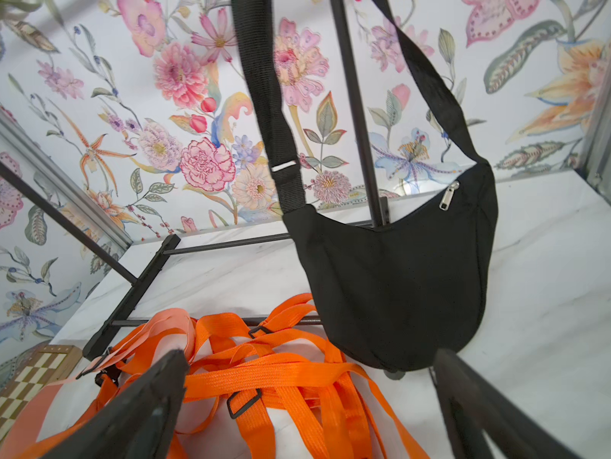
Relative to the fingertips, the closer of the strap at pixel (267, 99) and the black fabric crossbody bag at pixel (395, 277) is the strap.
